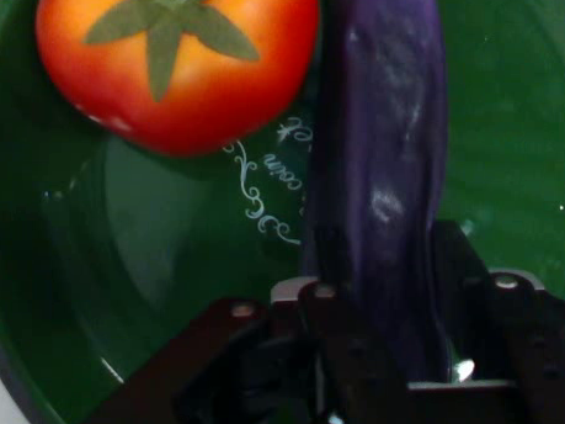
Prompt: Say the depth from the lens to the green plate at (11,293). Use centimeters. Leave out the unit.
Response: 21.1

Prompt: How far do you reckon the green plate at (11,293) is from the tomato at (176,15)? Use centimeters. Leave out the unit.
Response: 9.4

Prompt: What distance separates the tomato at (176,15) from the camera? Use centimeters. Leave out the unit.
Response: 17.3

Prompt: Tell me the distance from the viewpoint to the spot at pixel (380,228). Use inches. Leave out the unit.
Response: 7.1

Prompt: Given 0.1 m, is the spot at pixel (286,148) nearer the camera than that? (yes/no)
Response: no

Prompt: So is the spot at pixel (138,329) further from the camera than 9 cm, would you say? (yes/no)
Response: yes

